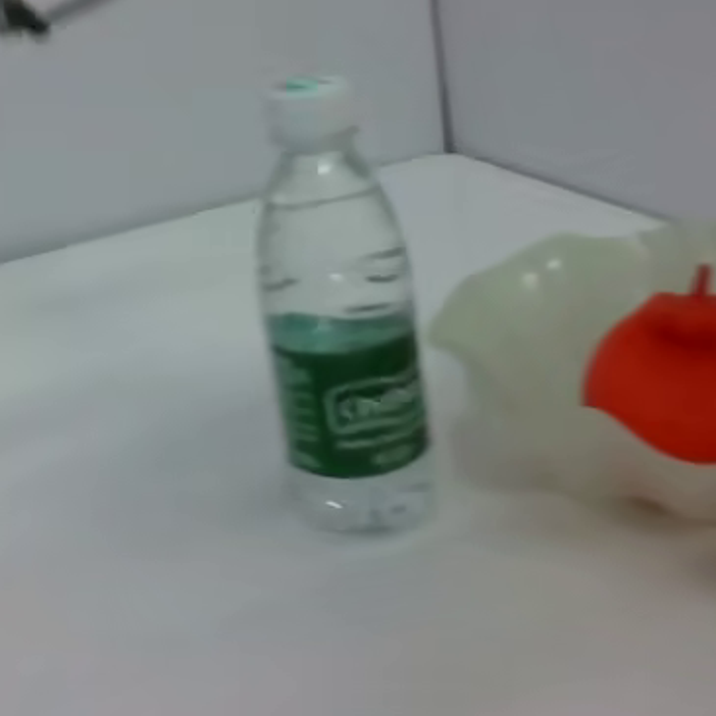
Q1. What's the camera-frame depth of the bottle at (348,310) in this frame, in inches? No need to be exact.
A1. 17 in.

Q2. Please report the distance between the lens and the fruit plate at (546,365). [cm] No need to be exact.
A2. 55 cm.

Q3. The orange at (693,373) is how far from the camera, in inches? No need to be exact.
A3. 18 in.

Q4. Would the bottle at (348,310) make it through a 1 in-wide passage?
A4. No.

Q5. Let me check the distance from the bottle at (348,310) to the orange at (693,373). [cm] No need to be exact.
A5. 13 cm.

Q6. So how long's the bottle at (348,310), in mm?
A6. 178 mm.

